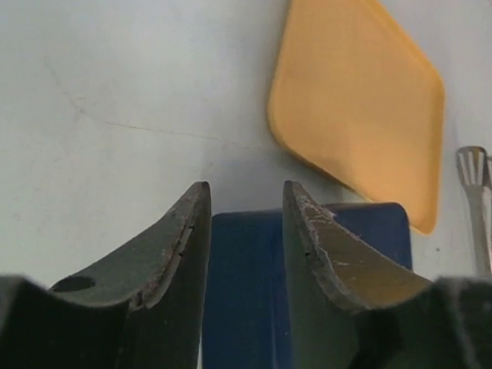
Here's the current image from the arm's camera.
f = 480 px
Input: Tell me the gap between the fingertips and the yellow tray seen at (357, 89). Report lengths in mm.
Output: 370mm
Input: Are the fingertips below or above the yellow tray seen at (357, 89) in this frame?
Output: below
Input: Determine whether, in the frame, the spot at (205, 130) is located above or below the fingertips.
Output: above
